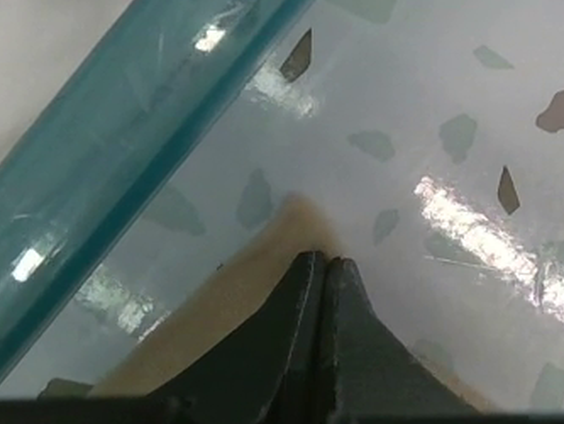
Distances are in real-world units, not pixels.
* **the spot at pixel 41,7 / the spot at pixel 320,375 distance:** 4 inches.
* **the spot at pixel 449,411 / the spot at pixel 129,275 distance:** 4 inches.
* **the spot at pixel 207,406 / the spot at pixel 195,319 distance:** 3 inches.
